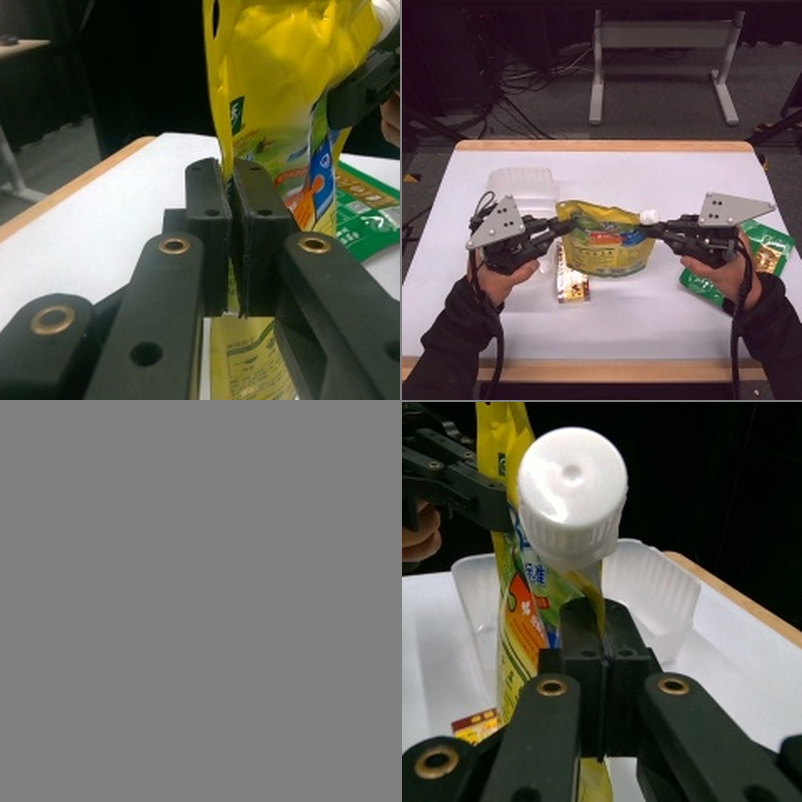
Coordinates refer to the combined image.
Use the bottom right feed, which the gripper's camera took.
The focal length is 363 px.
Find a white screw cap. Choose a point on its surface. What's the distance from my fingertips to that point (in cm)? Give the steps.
Where the fingertips would meet: at (588, 629), depth ~ 11.2 cm
White screw cap: at (570, 491), depth ~ 8.5 cm
Forward = object depth - fingertip depth = 8.5 - 11.2 = -2.7 cm
Right of the fingertips ~ -0.6 cm
Down from the fingertips ~ -3.5 cm
Distance = sqrt(forward**2 + right**2 + down**2) = sqrt((-2.7)**2 + (-0.6)**2 + (-3.5)**2) = 4.5 cm
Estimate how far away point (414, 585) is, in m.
0.506
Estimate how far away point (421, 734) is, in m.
0.307
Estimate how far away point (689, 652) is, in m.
0.418
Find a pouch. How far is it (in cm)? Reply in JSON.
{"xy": [521, 597], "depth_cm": 17.5}
